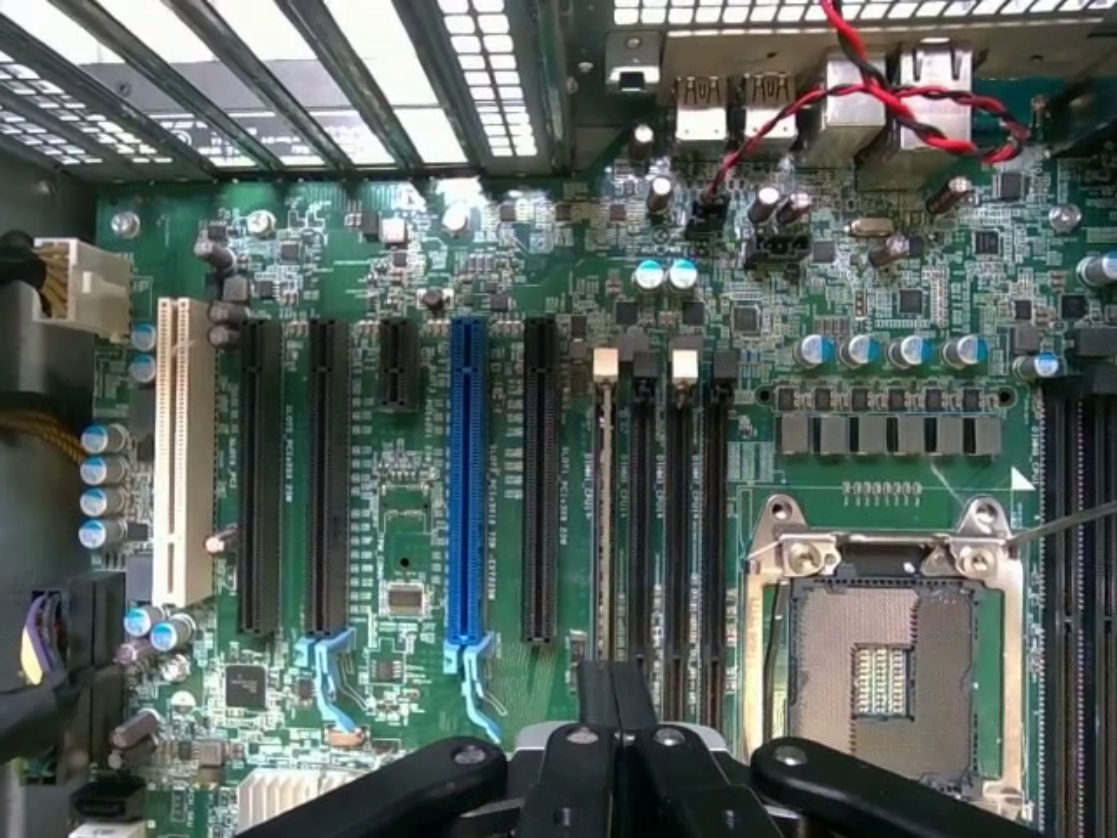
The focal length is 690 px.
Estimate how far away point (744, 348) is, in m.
0.195
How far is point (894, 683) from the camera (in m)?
0.190
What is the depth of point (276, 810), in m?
0.190
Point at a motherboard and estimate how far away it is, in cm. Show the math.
Position in the image: (466, 437)
Edges: (96, 500), (1075, 481)
Size in pixels = √((1075 - 96)² + (500 - 481)²) = 979 px
Real size ≈ 27.5 cm
Depth = focal length × real size / size in pixels = 690 × 27.5 / 979 = 19.4 cm
